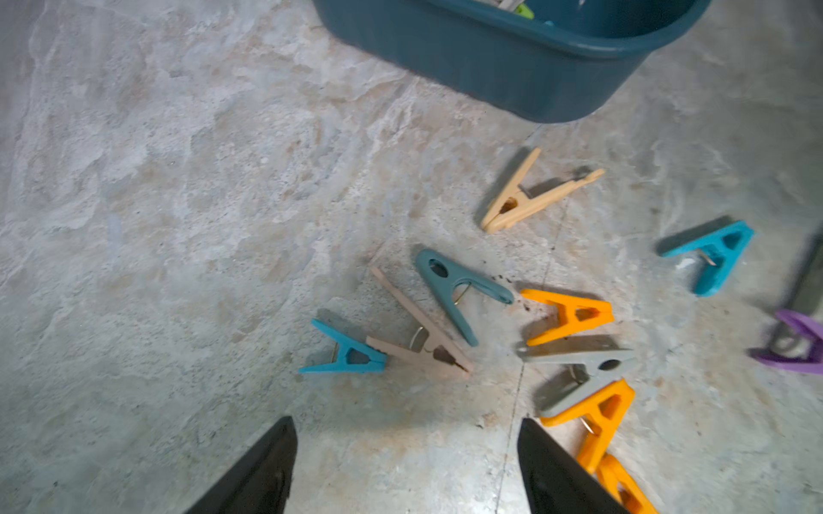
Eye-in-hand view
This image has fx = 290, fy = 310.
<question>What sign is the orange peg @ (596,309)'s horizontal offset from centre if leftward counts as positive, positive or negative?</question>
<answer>Negative.</answer>
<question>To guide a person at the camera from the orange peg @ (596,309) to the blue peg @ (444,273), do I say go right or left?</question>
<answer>Left.</answer>
